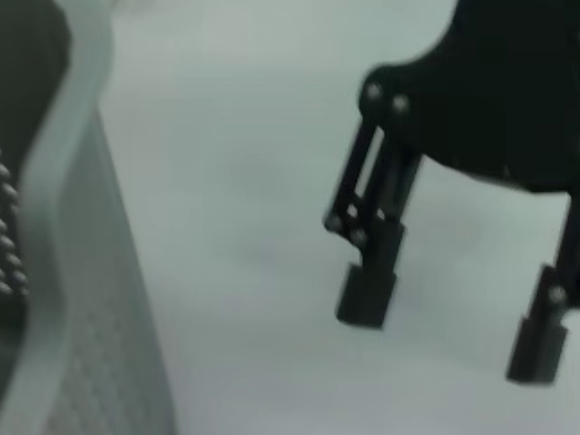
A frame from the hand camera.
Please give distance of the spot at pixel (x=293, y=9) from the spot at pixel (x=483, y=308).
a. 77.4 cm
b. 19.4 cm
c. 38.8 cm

b

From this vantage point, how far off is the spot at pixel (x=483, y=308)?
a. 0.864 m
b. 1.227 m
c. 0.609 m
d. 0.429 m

d

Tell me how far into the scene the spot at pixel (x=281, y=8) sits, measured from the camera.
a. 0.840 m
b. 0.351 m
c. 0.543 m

c

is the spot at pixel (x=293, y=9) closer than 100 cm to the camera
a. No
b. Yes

b

